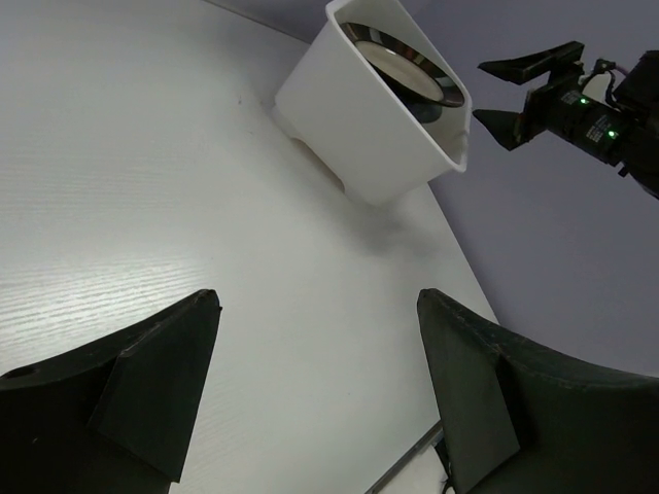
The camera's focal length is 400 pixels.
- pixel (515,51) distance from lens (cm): 75.5
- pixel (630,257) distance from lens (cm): 68.1
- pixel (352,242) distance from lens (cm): 58.4
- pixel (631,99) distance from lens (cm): 45.0
